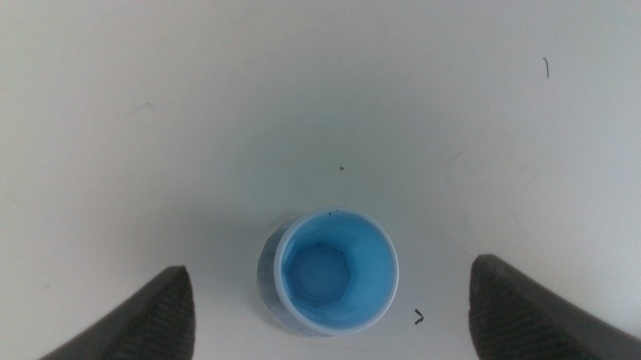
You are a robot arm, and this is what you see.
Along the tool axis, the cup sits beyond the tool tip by 18.1 centimetres.
